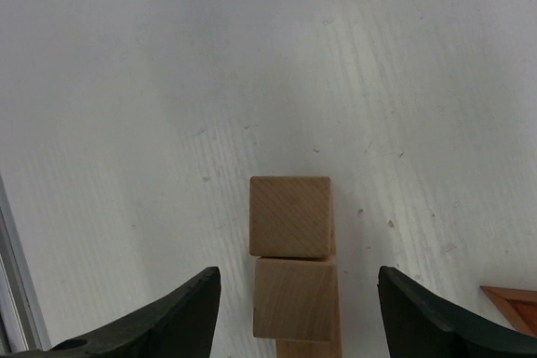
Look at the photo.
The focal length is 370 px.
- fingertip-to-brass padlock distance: not in frame
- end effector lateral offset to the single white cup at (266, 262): not in view
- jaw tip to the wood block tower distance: 1.5 centimeters
